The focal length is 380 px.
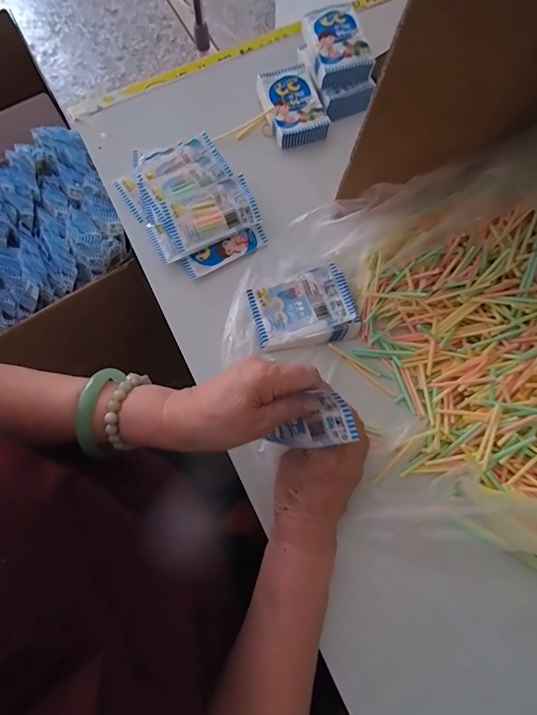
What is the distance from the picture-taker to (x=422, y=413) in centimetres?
40.5

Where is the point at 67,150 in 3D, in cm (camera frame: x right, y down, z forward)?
(-32.6, -33.3, 59.4)

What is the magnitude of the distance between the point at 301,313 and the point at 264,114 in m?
0.295

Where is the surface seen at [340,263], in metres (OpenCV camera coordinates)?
(0.083, -0.111, 0.455)

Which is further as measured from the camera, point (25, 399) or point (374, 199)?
point (374, 199)

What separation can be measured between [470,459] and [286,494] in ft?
0.609

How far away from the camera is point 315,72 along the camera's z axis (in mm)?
512

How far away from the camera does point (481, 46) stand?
0.292 m

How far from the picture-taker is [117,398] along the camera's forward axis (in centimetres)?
29.5

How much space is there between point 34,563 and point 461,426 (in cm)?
37.9

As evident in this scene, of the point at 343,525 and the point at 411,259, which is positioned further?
the point at 411,259

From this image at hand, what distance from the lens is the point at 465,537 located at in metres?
0.354

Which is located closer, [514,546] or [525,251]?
[514,546]

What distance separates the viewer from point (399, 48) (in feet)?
0.903

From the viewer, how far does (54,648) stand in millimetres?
191

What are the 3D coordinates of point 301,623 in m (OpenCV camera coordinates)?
(0.026, 0.218, 0.316)

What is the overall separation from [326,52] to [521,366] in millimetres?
453

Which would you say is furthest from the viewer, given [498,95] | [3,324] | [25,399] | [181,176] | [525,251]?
[3,324]

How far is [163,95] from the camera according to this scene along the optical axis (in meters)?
0.555

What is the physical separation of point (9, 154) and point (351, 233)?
0.574m

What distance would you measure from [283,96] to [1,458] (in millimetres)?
537

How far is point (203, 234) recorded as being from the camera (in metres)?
0.443

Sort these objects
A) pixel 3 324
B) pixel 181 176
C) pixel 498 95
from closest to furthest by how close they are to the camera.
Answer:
pixel 498 95
pixel 181 176
pixel 3 324
